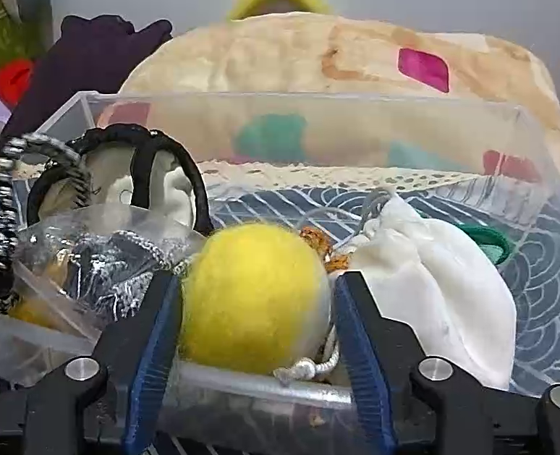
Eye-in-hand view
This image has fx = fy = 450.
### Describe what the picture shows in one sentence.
A gripper's two fingers reach into a clear plastic bin holding a fuzzy yellow ball, a white cloth pouch and other items, with patterned fabric behind it.

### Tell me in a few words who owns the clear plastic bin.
Can't tell from the photo.

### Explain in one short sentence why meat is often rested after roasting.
Resting helps the meat keep its juices when it is cut.

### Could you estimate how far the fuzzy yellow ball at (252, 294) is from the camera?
Roughly 118 millimeters

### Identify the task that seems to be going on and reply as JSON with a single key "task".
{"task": "picking up or placing an item in a clear plastic bin"}

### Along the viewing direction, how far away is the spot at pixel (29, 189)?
Roughly 205 millimeters

